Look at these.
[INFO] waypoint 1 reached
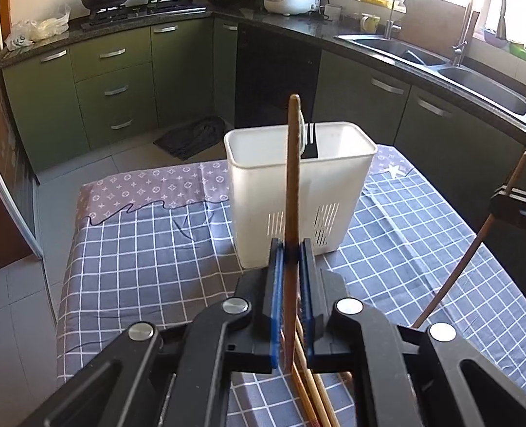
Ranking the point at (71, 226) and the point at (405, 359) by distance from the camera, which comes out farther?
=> The point at (71, 226)
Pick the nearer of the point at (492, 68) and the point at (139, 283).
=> The point at (139, 283)
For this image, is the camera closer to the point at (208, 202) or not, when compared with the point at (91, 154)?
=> Yes
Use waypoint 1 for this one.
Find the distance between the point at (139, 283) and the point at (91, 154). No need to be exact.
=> 1610 mm
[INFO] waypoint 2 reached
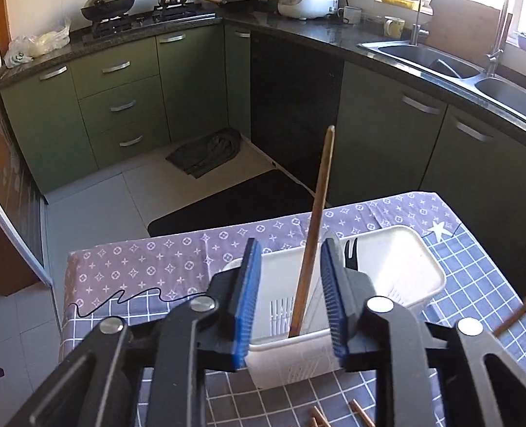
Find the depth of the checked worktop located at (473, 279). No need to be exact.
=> 337 mm
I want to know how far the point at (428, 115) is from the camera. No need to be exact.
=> 722 mm
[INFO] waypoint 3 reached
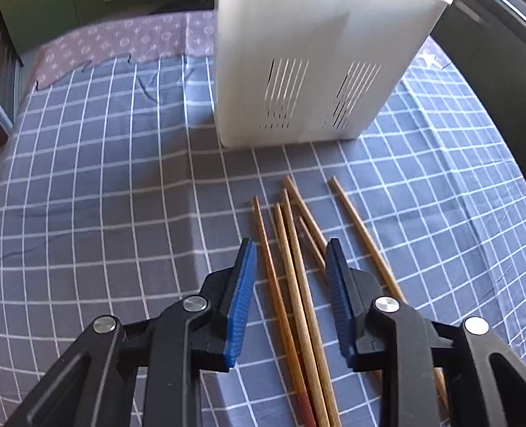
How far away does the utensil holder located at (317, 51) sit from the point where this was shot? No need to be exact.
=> 154 mm
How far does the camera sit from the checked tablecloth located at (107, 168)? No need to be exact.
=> 222 mm
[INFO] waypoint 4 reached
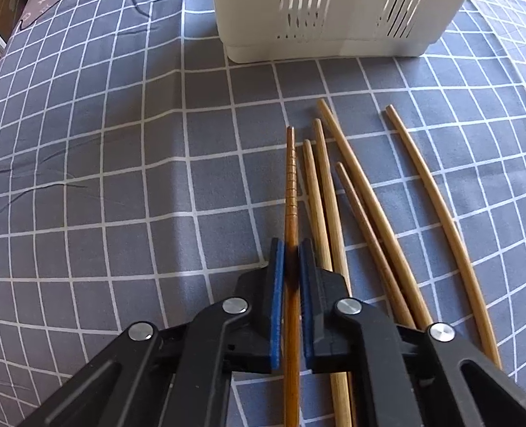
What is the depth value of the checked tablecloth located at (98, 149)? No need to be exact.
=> 147 mm
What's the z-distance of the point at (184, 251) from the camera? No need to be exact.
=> 135 mm
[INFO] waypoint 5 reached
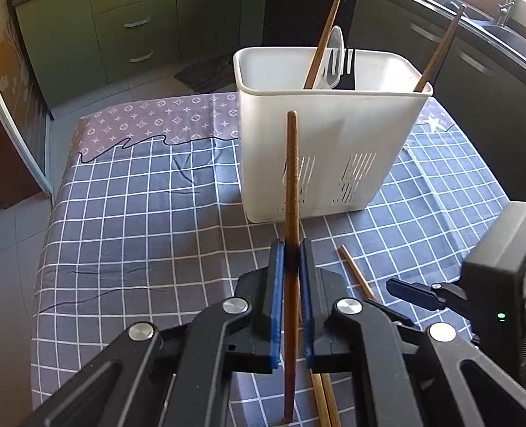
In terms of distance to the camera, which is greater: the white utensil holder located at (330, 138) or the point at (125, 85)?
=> The point at (125, 85)
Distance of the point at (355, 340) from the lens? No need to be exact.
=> 72 mm
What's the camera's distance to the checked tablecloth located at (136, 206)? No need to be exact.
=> 304 mm
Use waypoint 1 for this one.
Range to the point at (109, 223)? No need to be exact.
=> 398 mm
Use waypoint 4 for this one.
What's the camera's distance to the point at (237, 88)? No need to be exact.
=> 152 mm
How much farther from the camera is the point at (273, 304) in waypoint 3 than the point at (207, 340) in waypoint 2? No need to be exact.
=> 124 mm
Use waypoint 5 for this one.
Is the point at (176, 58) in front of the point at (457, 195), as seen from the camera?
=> No
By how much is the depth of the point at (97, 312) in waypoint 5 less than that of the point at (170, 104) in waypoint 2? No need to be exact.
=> 1322 mm
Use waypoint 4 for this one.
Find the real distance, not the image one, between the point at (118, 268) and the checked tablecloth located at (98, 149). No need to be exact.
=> 67 mm
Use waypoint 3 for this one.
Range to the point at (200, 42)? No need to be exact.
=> 293 mm
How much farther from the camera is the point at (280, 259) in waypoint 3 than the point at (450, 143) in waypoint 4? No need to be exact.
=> 67 mm
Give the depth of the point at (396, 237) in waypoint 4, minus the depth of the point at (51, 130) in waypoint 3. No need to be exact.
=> -92 mm
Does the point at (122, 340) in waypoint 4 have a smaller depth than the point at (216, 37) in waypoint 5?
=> Yes
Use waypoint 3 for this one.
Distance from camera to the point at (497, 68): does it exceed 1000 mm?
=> No
